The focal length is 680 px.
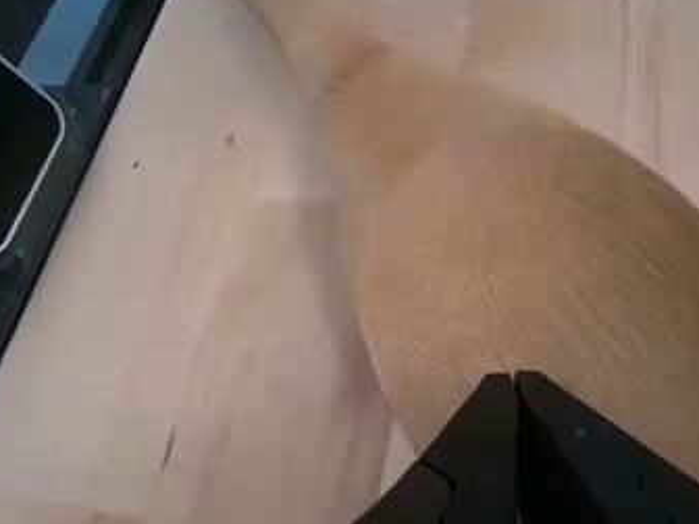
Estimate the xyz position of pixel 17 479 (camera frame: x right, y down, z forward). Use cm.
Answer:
(-4.6, 3.1, 10.2)

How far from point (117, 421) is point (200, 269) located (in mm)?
25

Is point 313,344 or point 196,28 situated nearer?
point 313,344

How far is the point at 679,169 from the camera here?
0.294 ft

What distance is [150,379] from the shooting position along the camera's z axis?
0.335ft

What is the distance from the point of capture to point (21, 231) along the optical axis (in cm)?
9.9

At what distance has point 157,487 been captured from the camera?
0.094 meters

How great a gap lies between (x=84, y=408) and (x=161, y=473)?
0.017 metres

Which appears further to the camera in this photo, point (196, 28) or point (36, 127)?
point (196, 28)

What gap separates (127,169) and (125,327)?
2.8 centimetres

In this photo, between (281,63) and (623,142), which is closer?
(623,142)

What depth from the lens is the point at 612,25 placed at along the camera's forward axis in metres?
0.102

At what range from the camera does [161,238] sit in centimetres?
11.2

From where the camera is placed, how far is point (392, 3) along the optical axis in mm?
118

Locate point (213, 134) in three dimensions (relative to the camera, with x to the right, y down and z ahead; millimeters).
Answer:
(-22, -21, 117)

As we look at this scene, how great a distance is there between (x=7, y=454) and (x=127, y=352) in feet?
0.071

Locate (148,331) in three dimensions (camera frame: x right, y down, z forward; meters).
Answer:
(-0.029, 0.010, 0.106)

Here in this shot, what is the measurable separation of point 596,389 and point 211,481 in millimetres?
52

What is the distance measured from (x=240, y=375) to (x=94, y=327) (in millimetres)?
26

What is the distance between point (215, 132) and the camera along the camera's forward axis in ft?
0.385

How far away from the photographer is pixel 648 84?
0.316ft
